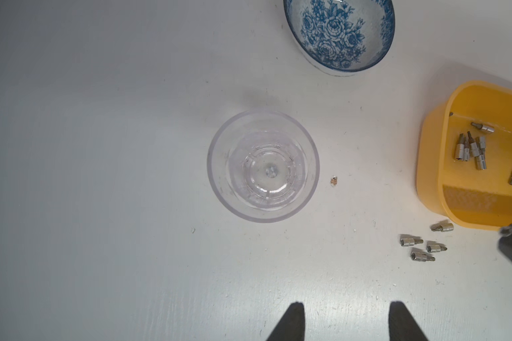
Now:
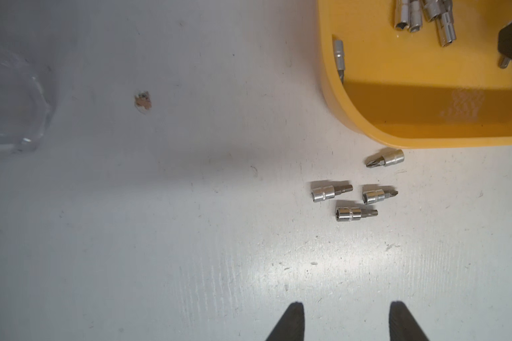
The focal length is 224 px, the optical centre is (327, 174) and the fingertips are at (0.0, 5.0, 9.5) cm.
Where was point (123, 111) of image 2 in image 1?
[324, 184]
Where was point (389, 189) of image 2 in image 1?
[443, 246]
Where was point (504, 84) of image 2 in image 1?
[511, 193]
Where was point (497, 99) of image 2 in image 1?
[507, 201]
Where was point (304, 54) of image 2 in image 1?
[409, 166]
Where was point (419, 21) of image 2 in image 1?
[467, 158]
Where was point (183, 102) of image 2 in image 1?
[350, 183]
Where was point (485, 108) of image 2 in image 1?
[499, 205]
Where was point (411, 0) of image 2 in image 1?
[464, 147]
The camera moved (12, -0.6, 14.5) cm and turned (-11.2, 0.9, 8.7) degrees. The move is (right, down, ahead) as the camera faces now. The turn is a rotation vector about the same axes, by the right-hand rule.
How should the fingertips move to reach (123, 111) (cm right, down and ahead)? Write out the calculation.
Match in image 1: (324, 184)
Lens distortion: small
Without the rotation = (324, 184) rotated by (11.2, -0.9, -8.7) degrees = (319, 141)
Parallax in x = 319 − 123 = 196 px
Pixels from centre = 319 − 327 = -8 px
Depth = (focal length × move right − pixels from centre × move ahead) ÷ parallax = (224 × 12 − (-8) × 14.5) ÷ 196 = (2688 − (-116)) ÷ 196 = 2804 ÷ 196 = 14.3 cm
Right of the camera ≈ -13.1 cm
Down from the camera ≈ -3.8 cm
Offset = (right, down, depth) − fingertips = (-13.1, -3.8, 14.3) − (0.0, 5.0, 9.5) = (-13.1, -8.8, 4.8) cm
Between the fingers? no
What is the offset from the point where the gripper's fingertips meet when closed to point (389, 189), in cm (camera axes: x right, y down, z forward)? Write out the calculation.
Match in image 1: (443, 246)
Lens distortion: small
Without the rotation = (443, 246) rotated by (11.2, -0.9, -8.7) degrees = (441, 183)
Parallax in x = 441 − 389 = 52 px
Pixels from centre = 441 − 327 = 114 px
Depth = (focal length × move right − pixels from centre × move ahead) ÷ parallax = (224 × 12 − 114 × 14.5) ÷ 52 = (2688 − 1653) ÷ 52 = 1035 ÷ 52 = 19.9 cm
Right of the camera ≈ 5.6 cm
Down from the camera ≈ 1.2 cm
Offset = (right, down, depth) − fingertips = (5.6, 1.2, 19.9) − (0.0, 5.0, 9.5) = (5.6, -3.8, 10.4) cm
Between the fingers? no
